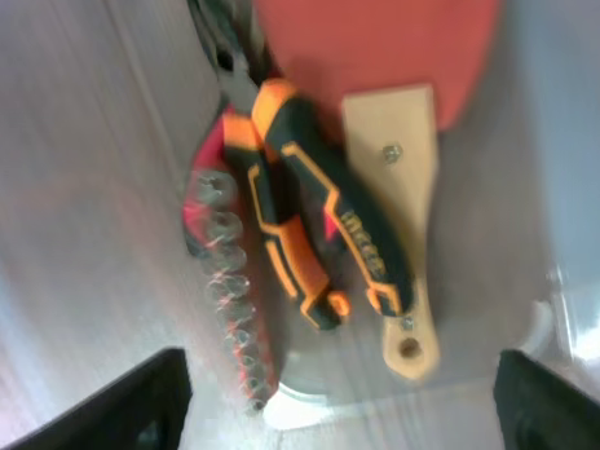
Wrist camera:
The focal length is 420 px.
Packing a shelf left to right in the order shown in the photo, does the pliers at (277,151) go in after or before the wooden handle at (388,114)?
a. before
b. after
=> a
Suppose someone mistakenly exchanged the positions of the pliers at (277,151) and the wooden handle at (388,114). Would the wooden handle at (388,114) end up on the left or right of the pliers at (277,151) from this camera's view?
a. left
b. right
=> a
